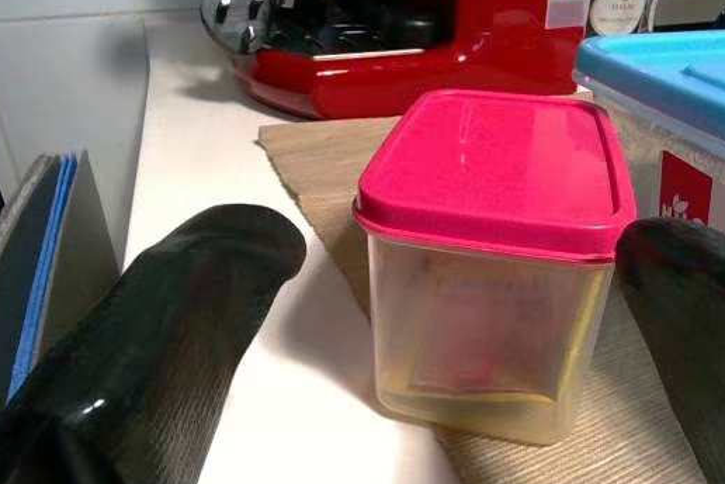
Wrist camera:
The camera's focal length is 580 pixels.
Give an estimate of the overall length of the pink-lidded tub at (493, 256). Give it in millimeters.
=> About 107 mm.
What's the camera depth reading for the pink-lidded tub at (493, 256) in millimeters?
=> About 123 mm.
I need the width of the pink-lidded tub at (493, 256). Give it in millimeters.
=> About 55 mm.
